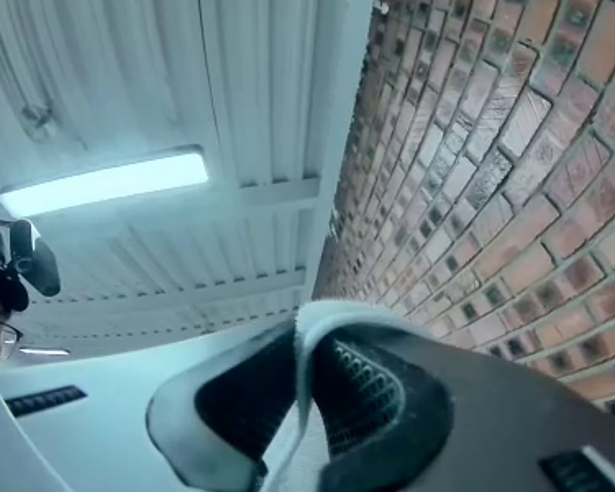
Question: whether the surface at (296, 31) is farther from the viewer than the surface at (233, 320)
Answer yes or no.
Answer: No.

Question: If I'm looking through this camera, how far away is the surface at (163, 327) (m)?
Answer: The range from the camera to the surface at (163, 327) is 3.61 metres.

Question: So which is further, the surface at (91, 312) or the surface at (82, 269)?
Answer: From the camera's viewpoint, the farther of the surface at (91, 312) and the surface at (82, 269) is the surface at (91, 312).

